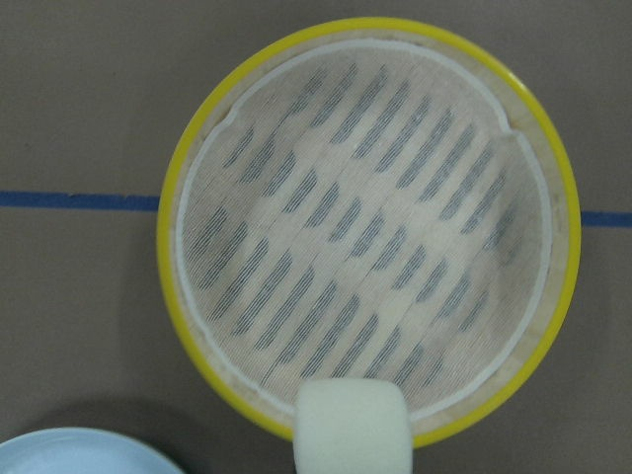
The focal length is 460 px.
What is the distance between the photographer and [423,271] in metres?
0.275

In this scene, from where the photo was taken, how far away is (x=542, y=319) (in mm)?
249

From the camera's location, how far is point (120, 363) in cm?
28.8

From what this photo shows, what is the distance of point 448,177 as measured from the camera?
0.904ft

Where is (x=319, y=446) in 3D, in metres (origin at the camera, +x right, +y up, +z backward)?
(0.001, -0.060, -0.134)

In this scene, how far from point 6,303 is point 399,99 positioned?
0.892ft

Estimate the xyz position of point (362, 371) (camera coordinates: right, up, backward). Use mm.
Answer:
(27, -78, -272)

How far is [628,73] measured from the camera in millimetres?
307

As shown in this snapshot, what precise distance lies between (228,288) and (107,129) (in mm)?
130

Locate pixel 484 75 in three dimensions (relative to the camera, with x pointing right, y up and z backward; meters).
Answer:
(0.091, 0.089, -0.249)

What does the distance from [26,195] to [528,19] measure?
0.345 metres

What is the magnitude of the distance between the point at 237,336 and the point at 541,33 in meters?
0.277

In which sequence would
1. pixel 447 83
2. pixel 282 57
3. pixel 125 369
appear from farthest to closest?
pixel 125 369, pixel 447 83, pixel 282 57

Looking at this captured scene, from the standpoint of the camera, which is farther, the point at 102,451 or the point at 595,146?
the point at 595,146

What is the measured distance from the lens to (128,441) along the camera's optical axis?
0.266 m

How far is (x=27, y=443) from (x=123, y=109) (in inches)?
8.28

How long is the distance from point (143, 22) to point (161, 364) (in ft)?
0.714

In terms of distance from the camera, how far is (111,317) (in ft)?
0.945

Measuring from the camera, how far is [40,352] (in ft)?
0.937

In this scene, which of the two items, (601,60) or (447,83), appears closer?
(447,83)

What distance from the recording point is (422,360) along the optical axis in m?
0.272

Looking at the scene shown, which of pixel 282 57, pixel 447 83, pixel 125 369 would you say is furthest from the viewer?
pixel 125 369
